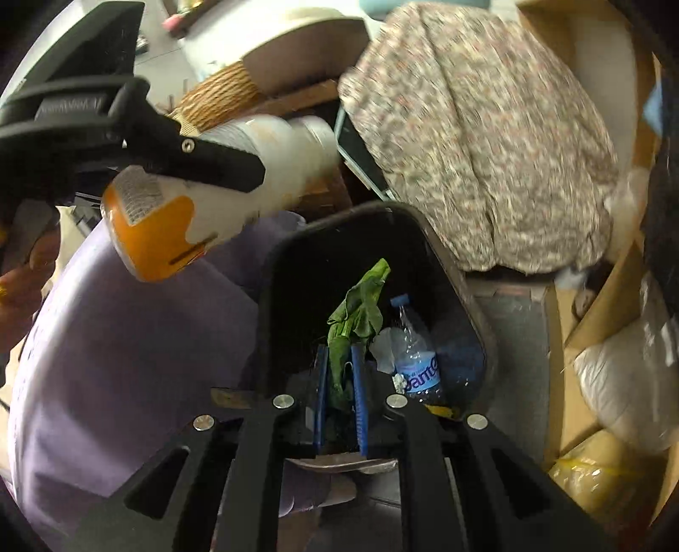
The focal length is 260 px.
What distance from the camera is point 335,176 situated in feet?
1.89

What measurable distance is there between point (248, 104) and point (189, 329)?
633 mm

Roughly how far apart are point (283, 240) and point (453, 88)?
14.33 inches

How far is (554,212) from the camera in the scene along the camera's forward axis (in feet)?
1.13

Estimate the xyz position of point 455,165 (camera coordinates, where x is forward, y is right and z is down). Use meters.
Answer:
(0.371, 0.193, -0.201)

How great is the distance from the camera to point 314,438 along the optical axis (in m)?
0.07

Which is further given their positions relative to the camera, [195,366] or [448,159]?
[448,159]

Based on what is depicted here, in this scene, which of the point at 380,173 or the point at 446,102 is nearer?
the point at 446,102

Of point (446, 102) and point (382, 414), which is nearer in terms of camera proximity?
point (382, 414)

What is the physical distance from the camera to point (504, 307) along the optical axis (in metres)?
0.72

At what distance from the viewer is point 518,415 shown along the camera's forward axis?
508 mm

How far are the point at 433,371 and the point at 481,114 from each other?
44.0 centimetres

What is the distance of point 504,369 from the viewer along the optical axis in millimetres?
605

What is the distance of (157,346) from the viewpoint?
146 millimetres

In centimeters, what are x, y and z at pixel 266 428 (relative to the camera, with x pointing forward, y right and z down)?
(6.7, -2.2, 4.2)

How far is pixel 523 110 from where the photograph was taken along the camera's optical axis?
260mm

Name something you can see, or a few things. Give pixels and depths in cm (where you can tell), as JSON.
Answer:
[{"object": "purple cloth", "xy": [127, 339], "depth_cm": 12.4}, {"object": "clear water bottle", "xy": [415, 357]}, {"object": "crumpled green wrapper", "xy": [357, 314], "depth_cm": 13.3}]

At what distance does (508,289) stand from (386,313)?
0.54 m
